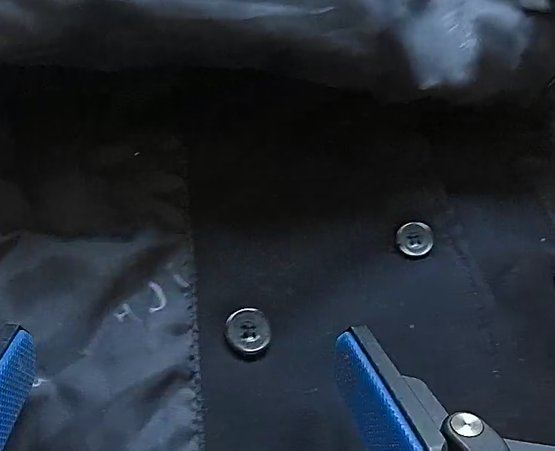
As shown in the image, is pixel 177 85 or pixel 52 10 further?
pixel 177 85

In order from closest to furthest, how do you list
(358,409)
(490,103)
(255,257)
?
(358,409)
(255,257)
(490,103)

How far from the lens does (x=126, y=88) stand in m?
0.168

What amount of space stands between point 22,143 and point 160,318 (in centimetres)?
8.0

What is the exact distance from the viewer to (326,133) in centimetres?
19.1

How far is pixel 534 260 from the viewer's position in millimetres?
181

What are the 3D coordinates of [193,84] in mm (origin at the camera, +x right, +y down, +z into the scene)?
(-33, -58, 181)

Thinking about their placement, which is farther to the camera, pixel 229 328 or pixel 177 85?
pixel 177 85

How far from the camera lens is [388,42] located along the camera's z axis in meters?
0.146

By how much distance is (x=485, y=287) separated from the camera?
169 mm

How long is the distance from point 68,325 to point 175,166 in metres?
0.070

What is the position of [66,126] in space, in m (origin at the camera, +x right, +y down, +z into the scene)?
(-0.077, -0.037, 0.154)

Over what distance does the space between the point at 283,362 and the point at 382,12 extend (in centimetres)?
11.8

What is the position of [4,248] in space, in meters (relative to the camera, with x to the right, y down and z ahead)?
(-0.080, 0.007, 0.119)

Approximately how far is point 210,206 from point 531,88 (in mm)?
154

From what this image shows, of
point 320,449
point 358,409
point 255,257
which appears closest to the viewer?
point 358,409

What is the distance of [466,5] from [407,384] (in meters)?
0.149

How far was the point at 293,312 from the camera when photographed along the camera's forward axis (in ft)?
0.489

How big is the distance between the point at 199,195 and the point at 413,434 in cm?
11.0

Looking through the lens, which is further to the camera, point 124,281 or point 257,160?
point 257,160

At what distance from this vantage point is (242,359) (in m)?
0.136

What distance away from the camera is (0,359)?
85 mm

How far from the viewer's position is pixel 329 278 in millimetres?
159
